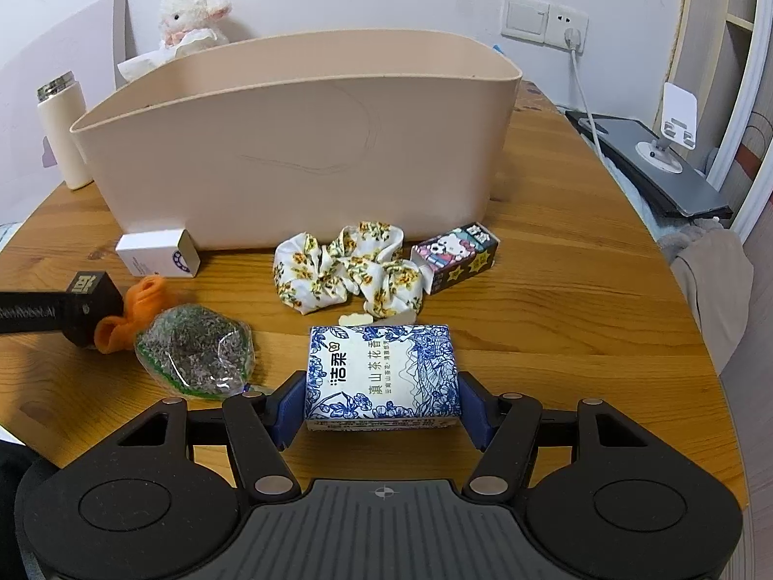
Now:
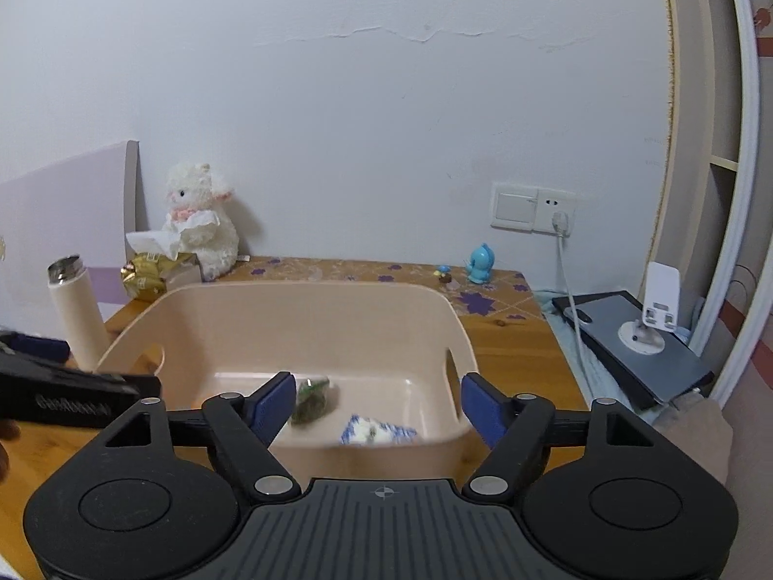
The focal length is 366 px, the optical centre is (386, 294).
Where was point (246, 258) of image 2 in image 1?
hidden
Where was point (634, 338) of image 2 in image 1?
[651, 155]
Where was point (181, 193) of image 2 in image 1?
[176, 16]
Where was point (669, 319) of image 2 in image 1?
[688, 136]
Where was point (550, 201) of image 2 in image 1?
[562, 18]
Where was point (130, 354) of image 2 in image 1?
[122, 110]
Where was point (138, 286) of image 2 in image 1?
hidden
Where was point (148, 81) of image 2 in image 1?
out of view
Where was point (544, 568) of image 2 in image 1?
on the gripper
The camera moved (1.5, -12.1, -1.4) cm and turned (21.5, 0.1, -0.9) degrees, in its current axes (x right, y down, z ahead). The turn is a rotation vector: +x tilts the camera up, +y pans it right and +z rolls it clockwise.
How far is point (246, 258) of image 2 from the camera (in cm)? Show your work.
In image 1: hidden, so can't triangulate
Estimated depth ≈ 73.6 cm
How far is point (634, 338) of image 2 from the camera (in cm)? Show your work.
In image 1: (651, 155)
Lens distortion: too large to triangulate
Estimated depth ≈ 53.8 cm
